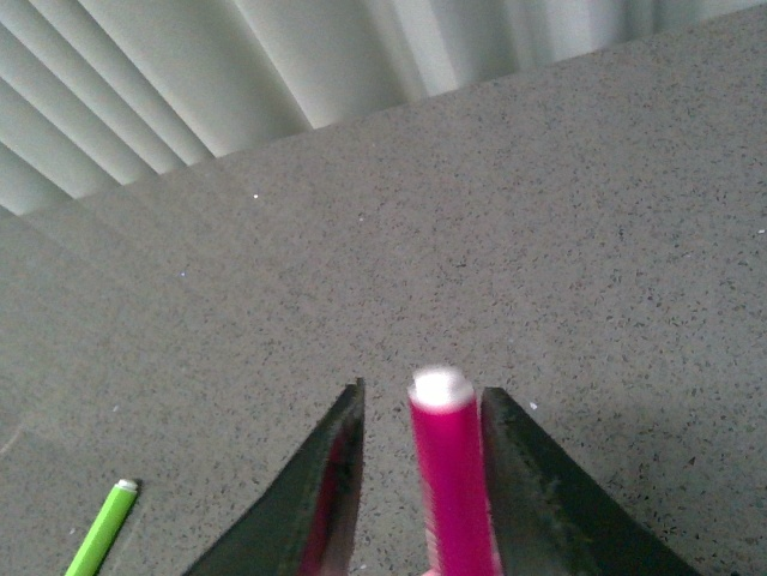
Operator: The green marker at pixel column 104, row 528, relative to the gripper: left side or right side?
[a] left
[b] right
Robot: [a] left
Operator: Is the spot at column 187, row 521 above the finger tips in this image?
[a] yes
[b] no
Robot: [b] no
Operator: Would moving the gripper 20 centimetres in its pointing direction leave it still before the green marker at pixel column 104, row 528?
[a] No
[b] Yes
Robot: [a] No
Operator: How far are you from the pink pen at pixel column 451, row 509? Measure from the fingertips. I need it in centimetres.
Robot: 2.9 centimetres
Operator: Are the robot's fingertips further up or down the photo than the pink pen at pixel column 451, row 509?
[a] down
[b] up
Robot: [b] up
